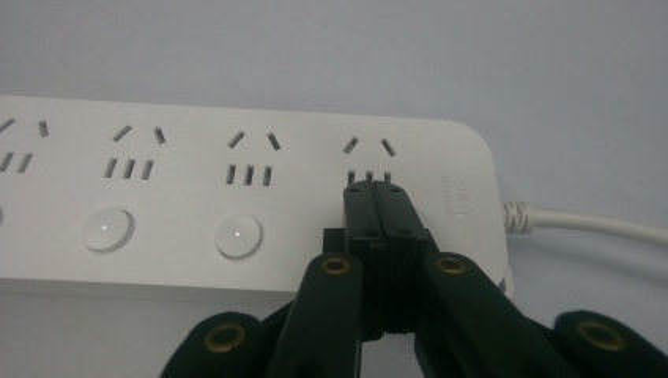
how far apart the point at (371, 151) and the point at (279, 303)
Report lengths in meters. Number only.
0.061

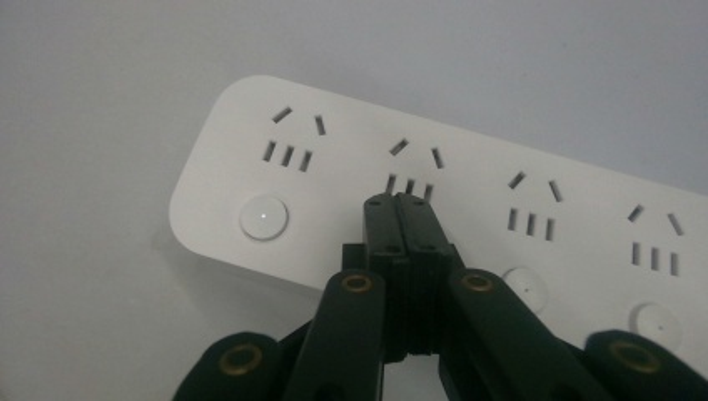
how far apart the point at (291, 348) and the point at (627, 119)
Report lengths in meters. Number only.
0.192

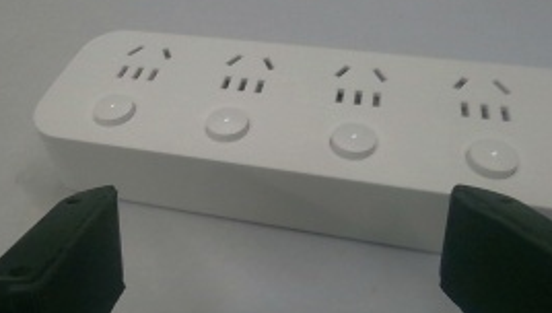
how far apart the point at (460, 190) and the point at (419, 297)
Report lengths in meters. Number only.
0.065

